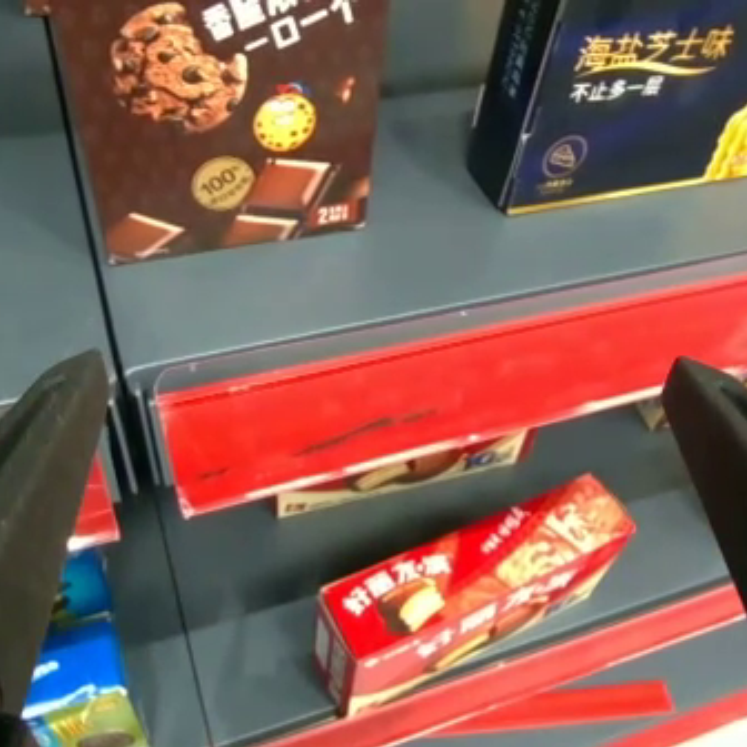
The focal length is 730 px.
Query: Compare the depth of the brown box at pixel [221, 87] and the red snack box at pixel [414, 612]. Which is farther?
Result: red snack box
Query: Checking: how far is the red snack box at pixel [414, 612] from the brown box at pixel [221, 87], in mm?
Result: 359
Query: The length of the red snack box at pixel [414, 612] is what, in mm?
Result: 241
